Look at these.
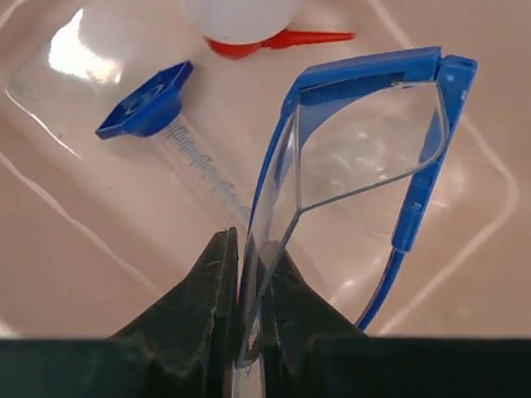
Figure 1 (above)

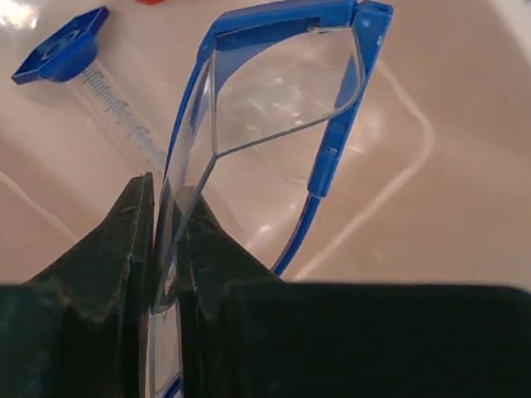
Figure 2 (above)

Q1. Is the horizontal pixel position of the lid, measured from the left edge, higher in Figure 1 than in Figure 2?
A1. yes

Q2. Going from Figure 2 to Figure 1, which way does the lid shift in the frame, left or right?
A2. right

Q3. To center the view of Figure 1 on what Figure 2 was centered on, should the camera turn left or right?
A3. right

